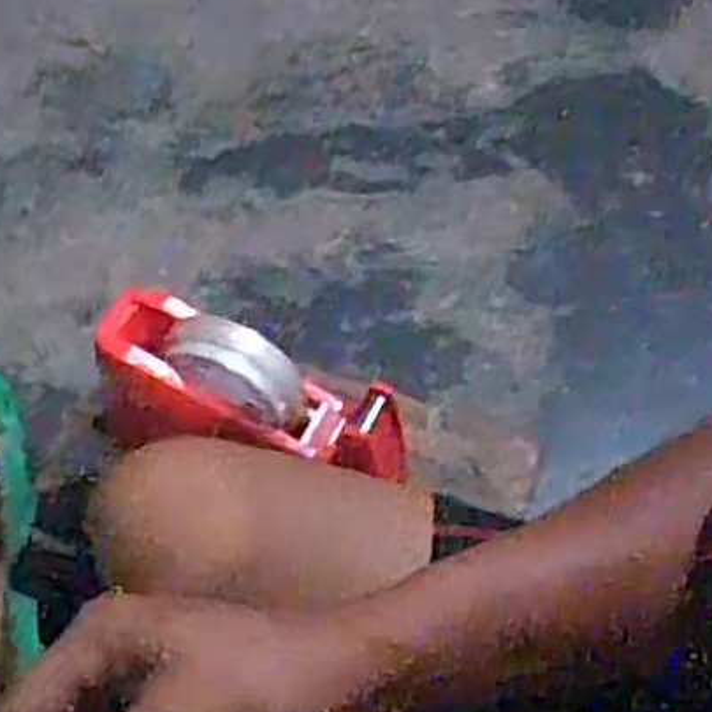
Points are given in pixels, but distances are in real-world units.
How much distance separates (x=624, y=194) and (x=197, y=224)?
19.24 inches

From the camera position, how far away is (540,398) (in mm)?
1179

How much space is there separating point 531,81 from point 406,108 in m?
0.150

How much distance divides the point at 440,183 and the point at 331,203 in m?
0.126

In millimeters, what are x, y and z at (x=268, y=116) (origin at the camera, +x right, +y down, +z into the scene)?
(-102, -280, 1385)

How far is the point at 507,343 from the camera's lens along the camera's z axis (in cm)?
118.9

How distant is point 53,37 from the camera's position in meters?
1.496

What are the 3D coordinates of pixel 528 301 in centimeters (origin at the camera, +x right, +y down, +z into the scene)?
(18.1, -5.6, 121.2)

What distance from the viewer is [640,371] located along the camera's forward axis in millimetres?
1183

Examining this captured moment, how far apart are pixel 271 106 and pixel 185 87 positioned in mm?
113

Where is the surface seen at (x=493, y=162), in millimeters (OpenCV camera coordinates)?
(158, -220, 1333)

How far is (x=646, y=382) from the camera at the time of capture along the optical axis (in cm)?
117.1

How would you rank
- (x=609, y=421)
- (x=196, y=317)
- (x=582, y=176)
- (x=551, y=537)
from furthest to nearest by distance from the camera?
1. (x=582, y=176)
2. (x=609, y=421)
3. (x=196, y=317)
4. (x=551, y=537)

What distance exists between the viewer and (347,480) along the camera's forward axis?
2.305 feet

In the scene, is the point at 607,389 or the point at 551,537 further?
the point at 607,389

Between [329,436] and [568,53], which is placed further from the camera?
[568,53]

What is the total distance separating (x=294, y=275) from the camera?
125.9 cm

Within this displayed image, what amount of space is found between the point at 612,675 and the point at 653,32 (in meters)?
1.127

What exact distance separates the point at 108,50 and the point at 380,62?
334mm

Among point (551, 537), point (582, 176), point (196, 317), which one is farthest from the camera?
point (582, 176)

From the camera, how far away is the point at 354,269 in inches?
47.89

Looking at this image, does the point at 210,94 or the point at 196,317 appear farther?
the point at 210,94

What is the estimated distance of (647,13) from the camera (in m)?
1.437
